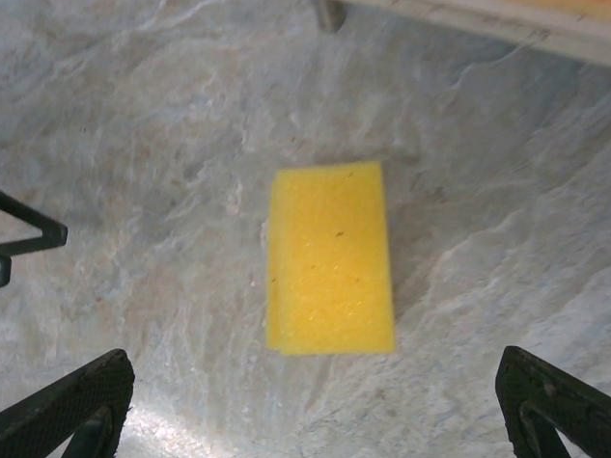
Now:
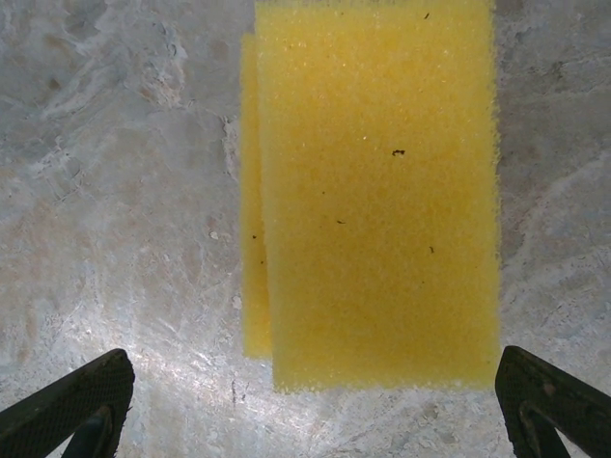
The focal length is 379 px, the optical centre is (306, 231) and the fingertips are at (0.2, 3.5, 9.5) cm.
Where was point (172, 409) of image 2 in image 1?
[222, 391]
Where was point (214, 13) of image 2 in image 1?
[259, 168]
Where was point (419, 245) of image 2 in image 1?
[352, 278]
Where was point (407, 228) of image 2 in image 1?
[346, 270]
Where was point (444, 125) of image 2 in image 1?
[360, 221]
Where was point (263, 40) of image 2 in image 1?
[280, 183]
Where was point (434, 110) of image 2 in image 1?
[355, 214]
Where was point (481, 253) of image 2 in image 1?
[380, 281]
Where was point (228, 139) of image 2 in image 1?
[262, 230]
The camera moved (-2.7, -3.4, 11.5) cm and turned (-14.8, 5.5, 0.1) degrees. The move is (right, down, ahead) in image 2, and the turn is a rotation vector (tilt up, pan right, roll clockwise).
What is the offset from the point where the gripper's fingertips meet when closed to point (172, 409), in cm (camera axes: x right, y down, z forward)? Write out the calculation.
In image 1: (222, 391)
Lens distortion: small
Corrected for the turn = (222, 391) rotated by (14.8, -5.5, -0.1) degrees = (190, 287)
Parallax in y = 287 - 409 = -122 px
Pixels from centre = 287 - 231 = 56 px
Depth = (focal length · move down - pixels from centre · move ahead) / parallax = (379 · (-3.4) - 56 · 11.5) / (-122) = (-1288.6 - 644) / (-122) = -1932.6 / (-122) = 15.8 cm
Right of the camera = (x - centre x) · depth / focal length = (172 - 306) · 15.8 / 379 = -5.6 cm
Down from the camera = (y - centre y) · depth / focal length = (409 - 231) · 15.8 / 379 = 7.4 cm
From the fingertips = (right, down, depth) - fingertips = (-5.6, 7.4, 15.8) - (0.2, 3.5, 9.5) = (-5.8, 3.9, 6.3) cm
Between the fingers? no
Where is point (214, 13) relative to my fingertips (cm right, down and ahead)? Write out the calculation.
In image 1: (259, 168)
Lens distortion: small
Corrected for the turn = (259, 168) rotated by (14.8, -5.5, -0.1) degrees = (216, 58)
Parallax in y = 58 - 13 = 45 px
Pixels from centre = 58 - 231 = -173 px
Depth = (focal length · move down - pixels from centre · move ahead) / parallax = (379 · (-3.4) - (-173) · 11.5) / 45 = (-1288.6 - (-1989.5)) / 45 = 700.9 / 45 = 15.6 cm
Right of the camera = (x - centre x) · depth / focal length = (214 - 306) · 15.6 / 379 = -3.8 cm
Down from the camera = (y - centre y) · depth / focal length = (13 - 231) · 15.6 / 379 = -9.0 cm
From the fingertips = (right, down, depth) - fingertips = (-3.8, -9.0, 15.6) - (0.2, 3.5, 9.5) = (-4.0, -12.5, 6.1) cm
Between the fingers? no
